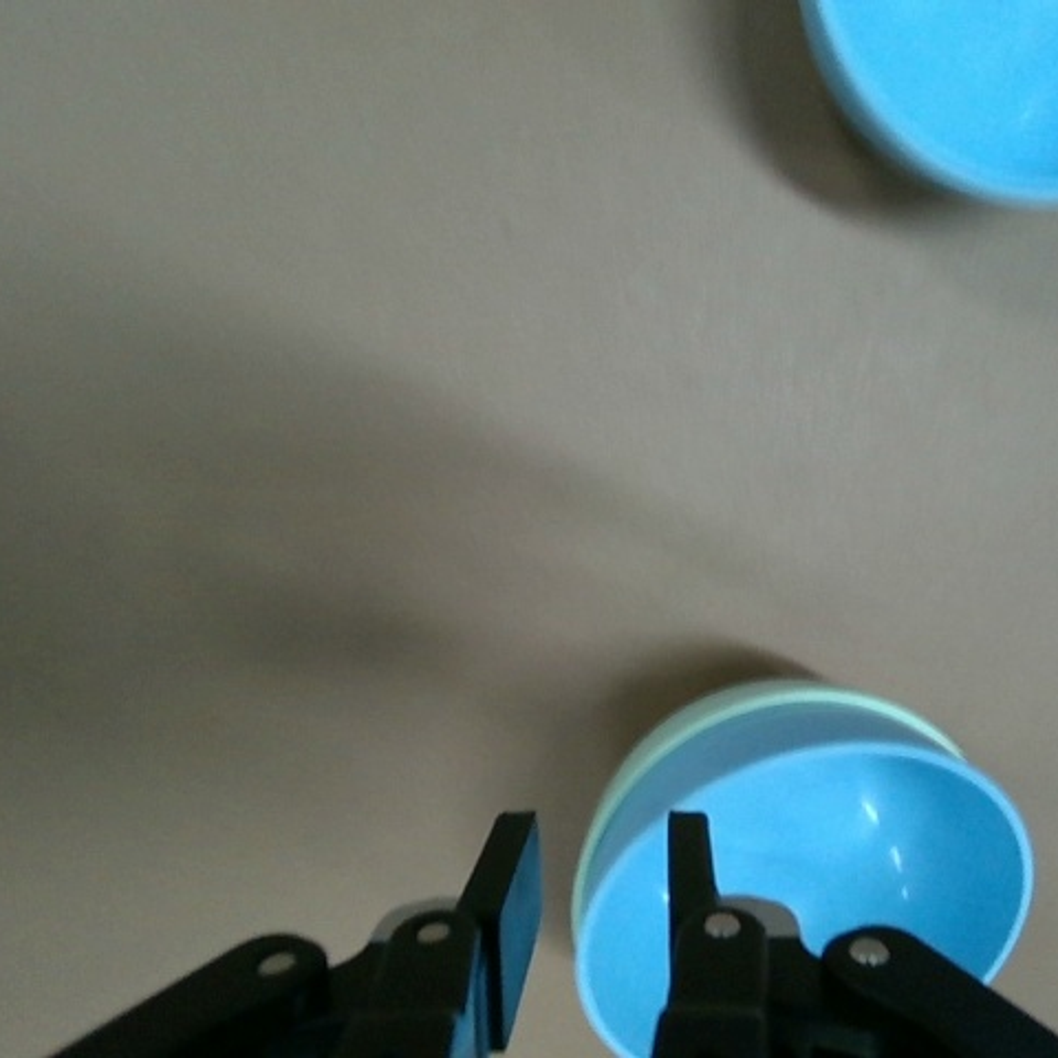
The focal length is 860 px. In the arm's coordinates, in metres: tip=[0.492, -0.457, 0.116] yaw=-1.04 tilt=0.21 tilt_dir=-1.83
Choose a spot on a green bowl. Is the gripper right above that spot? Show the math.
Green bowl: pixel (664, 741)
Going straight down, the gripper lands at: (570, 638)
Error right in the picture: about 0.024 m
Error up in the picture: about -0.015 m
Picture right, in the arm's axes = (cos(yaw), sin(yaw)) = (cos(-1.04), sin(-1.04)) = (0.506, -0.862)
Picture up, in the arm's axes = (-sin(yaw), cos(yaw)) = (0.862, 0.506)
Move = error right * picture right + error up * picture up = 0.024 * (0.506, -0.862) + (-0.015) * (0.862, 0.506) = (-0.001, -0.028) m
Target = tip + move = (0.492, -0.457) + (-0.001, -0.028) = (0.491, -0.485) m
Distance to move = sqrt((-0.001)^2 + (-0.028)^2) = 0.028 m
Lined up (within 0.02 m)? 0.028 >= 0.02, so no
